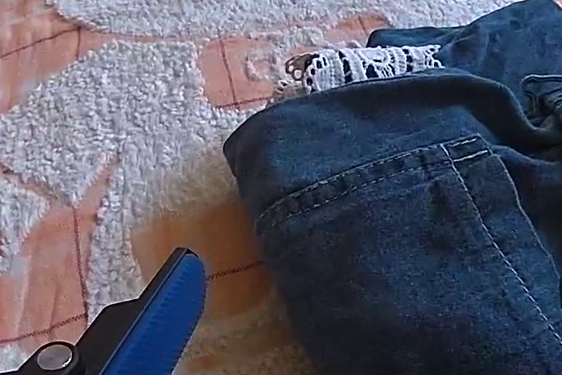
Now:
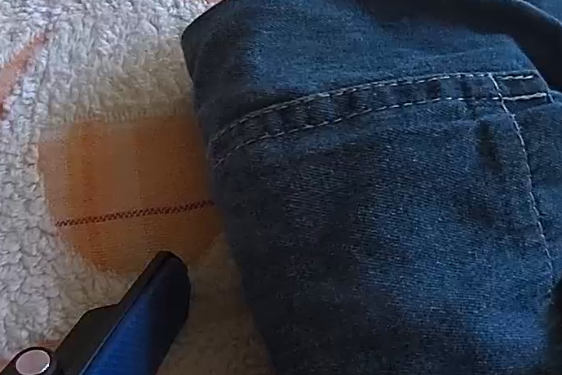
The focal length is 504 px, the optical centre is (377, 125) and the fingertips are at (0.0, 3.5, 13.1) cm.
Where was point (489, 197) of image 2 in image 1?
[446, 233]
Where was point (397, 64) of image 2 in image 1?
[374, 148]
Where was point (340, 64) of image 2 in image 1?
[334, 155]
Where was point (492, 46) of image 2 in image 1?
[446, 119]
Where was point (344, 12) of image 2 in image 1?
[334, 114]
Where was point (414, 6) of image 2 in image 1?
[386, 98]
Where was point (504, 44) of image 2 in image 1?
[456, 114]
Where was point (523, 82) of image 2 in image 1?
[468, 145]
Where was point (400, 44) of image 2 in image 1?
[377, 131]
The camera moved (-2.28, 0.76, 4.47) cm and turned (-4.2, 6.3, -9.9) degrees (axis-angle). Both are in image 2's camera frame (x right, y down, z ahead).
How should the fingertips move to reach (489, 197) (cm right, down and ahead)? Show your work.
Match in image 1: (446, 233)
Lens distortion: small
Without the rotation = (446, 233) rotated by (4.2, -6.3, 9.9) degrees = (374, 200)
Disparity in x = 374 - 489 = -115 px
Pixels from centre = 374 - 377 = -3 px
Depth = (focal length * move right - pixels from centre * move ahead) / disparity = (504 * (-2.28) - (-3) * 4.47) / (-115) = (-1149.12 - (-13.41)) / (-115) = -1135.71 / (-115) = 9.9 cm
Right of the camera = (x - centre x) * depth / focal length = (489 - 377) * 9.9 / 504 = 2.2 cm
Down from the camera = (y - centre y) * depth / focal length = (197 - 125) * 9.9 / 504 = 1.4 cm
From the fingertips = (right, down, depth) - fingertips = (2.2, 1.4, 9.9) - (0.0, 3.5, 13.1) = (2.2, -2.1, -3.2) cm
Would the fingertips close on that exact spot? no
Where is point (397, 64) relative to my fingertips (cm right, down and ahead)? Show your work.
Match in image 1: (374, 148)
Lens distortion: small
Without the rotation = (374, 148) rotated by (4.2, -6.3, 9.9) degrees = (318, 106)
Disparity in x = 318 - 397 = -79 px
Pixels from centre = 318 - 377 = -59 px
Depth = (focal length * move right - pixels from centre * move ahead) / disparity = (504 * (-2.28) - (-59) * 4.47) / (-79) = (-1149.12 - (-263.73)) / (-79) = -885.39 / (-79) = 11.2 cm
Right of the camera = (x - centre x) * depth / focal length = (397 - 377) * 11.2 / 504 = 0.4 cm
Down from the camera = (y - centre y) * depth / focal length = (64 - 125) * 11.2 / 504 = -1.4 cm
From the fingertips = (right, down, depth) - fingertips = (0.4, -1.4, 11.2) - (0.0, 3.5, 13.1) = (0.4, -4.9, -1.9) cm
Would the fingertips close on that exact spot? no
